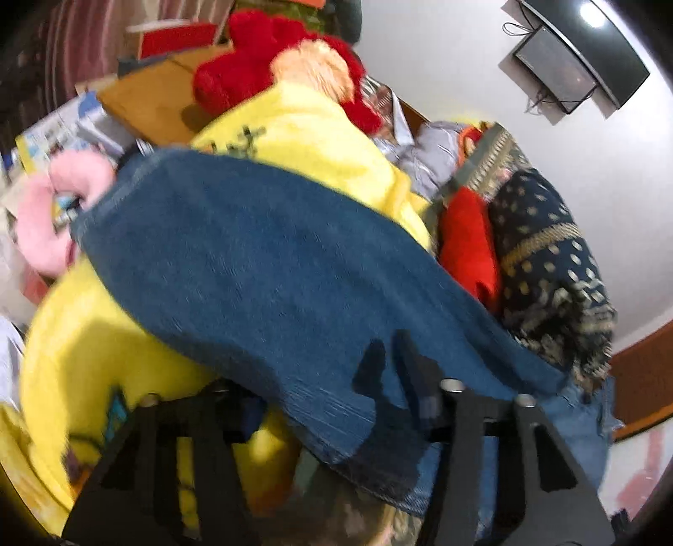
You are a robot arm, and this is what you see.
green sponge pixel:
not found
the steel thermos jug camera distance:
not visible
more distant of pixel x=258, y=98 / pixel x=517, y=265:
pixel x=258, y=98
